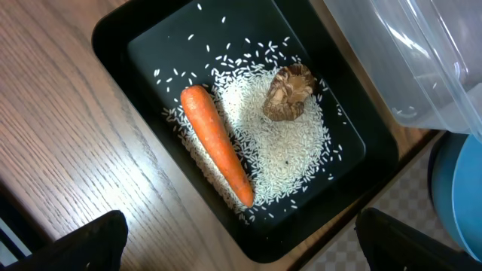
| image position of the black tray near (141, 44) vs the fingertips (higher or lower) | higher |
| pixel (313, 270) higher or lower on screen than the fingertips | lower |
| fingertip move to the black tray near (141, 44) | 102 mm to the left; 47 mm up; 189 mm forward |
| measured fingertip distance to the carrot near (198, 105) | 150 mm |
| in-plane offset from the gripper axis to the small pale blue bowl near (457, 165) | 221 mm to the right; 64 mm down |
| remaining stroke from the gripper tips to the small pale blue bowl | 140 mm |
